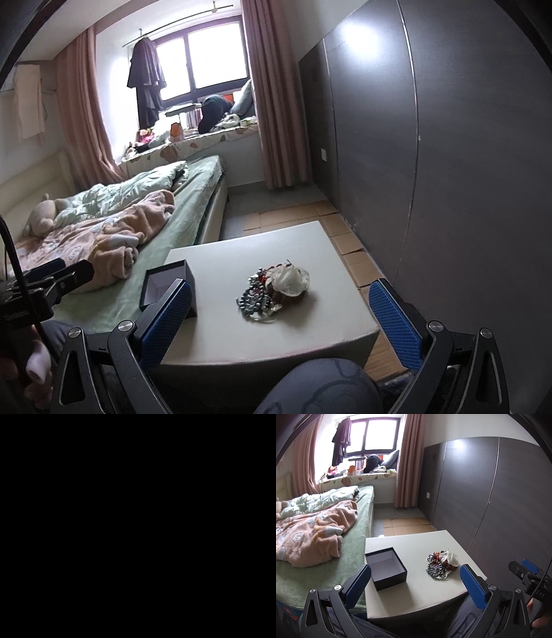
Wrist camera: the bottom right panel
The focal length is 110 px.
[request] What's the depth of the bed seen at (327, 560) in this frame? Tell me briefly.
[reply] The bed seen at (327, 560) sits about 0.31 metres away.
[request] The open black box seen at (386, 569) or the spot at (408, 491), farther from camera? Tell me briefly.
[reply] My answer is the spot at (408, 491).
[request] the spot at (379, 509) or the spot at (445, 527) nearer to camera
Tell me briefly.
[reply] The spot at (445, 527) is closer.
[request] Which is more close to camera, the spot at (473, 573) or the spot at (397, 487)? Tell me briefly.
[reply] The spot at (473, 573) is nearer.
